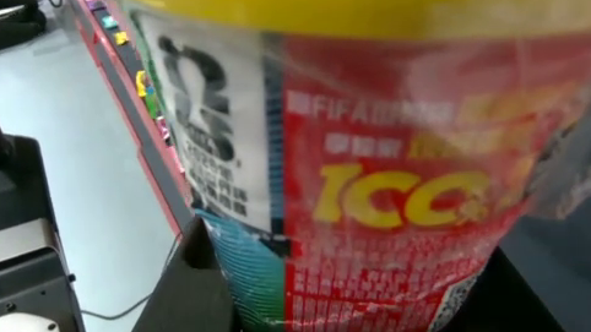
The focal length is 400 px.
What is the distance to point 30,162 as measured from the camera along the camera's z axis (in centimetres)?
55.2

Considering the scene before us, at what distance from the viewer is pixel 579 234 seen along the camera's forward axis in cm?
30.2

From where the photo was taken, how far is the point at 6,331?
39.9 cm

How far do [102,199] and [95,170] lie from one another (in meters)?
0.177

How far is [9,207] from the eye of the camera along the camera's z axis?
0.499m

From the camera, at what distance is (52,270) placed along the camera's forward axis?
45.6 cm

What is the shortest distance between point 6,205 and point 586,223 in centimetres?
62.3

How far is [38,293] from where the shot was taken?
44.0 centimetres

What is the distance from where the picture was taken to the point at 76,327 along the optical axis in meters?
0.418

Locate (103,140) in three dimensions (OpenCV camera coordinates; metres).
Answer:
(-0.868, -0.117, 1.796)

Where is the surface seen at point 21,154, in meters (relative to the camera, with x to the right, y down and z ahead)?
(-0.384, -0.016, 0.553)

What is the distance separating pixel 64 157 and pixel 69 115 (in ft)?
0.998

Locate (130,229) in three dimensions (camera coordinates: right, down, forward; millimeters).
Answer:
(-597, 231, 1442)

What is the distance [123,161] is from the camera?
169.1cm

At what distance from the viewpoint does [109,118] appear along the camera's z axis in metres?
1.905
